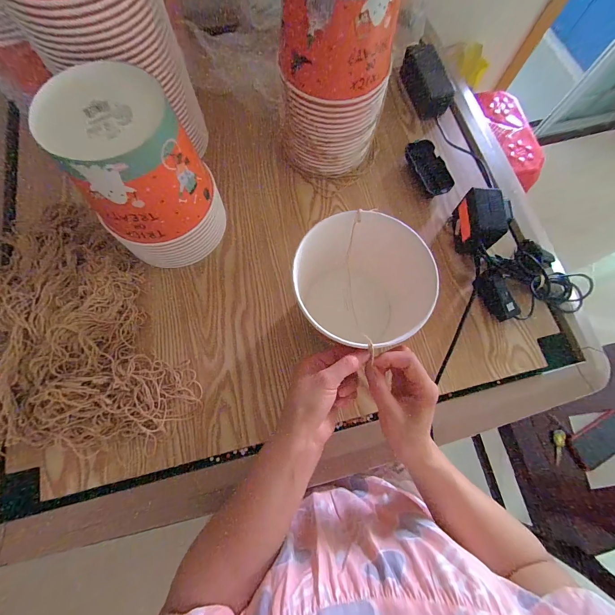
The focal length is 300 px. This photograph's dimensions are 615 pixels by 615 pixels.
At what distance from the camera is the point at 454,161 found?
0.556 meters

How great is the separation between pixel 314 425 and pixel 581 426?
0.872 m

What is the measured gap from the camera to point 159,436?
0.392 meters

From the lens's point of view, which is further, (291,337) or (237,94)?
(237,94)

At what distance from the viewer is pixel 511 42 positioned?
1.063 metres

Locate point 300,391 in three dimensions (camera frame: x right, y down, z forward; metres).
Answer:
(-0.007, 0.084, 0.298)

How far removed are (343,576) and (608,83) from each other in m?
2.245

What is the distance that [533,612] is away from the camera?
25.0 centimetres

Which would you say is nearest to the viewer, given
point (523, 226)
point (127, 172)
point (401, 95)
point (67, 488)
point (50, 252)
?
point (127, 172)

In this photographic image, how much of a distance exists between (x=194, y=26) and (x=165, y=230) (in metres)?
0.420

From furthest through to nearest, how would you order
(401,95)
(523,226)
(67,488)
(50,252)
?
(401,95) → (523,226) → (50,252) → (67,488)

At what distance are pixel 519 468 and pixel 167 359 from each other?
34.97 inches

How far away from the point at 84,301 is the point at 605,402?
1.147 m

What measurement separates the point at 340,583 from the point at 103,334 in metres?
0.387

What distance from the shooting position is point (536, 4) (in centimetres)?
96.9

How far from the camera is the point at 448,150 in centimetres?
56.0

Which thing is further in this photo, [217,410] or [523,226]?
[523,226]

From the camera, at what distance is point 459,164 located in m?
0.556

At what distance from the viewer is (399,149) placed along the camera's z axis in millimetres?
552

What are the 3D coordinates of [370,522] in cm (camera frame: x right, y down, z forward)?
(7.1, 24.3, 33.6)

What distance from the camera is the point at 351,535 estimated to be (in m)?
0.323

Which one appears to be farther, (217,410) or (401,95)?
(401,95)

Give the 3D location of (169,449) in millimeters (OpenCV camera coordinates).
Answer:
(-182, 186, 391)
